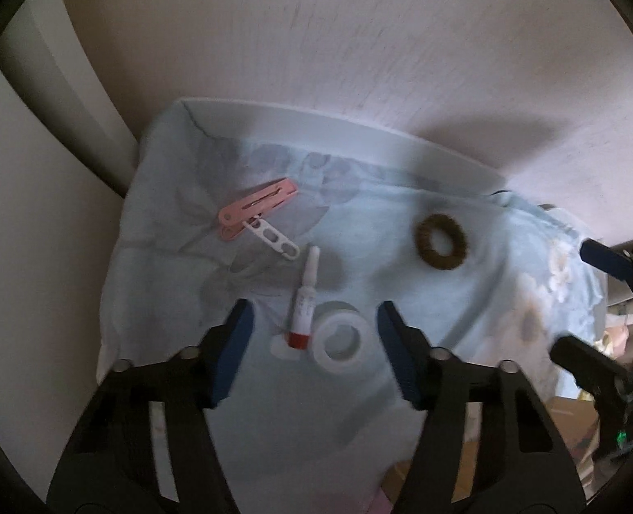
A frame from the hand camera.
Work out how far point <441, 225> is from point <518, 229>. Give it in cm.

approx. 12.5 centimetres

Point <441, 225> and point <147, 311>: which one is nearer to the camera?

point <147, 311>

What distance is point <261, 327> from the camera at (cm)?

approx. 14.7 centimetres

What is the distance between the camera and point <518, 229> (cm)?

approx. 21.0 centimetres

